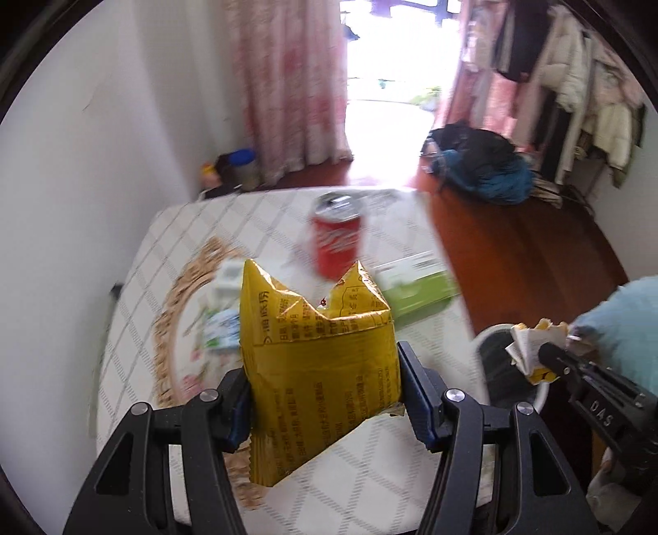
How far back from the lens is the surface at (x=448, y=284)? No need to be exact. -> The depth is 28 cm.
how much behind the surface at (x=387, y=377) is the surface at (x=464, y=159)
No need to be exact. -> About 92 cm further away.
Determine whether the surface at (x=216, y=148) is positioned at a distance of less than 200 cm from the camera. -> Yep
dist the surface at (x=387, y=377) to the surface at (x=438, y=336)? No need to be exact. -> 25 cm
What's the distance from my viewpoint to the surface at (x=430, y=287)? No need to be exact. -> The depth is 28 cm.
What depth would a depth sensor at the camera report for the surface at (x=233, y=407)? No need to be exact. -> Close to 7 cm.
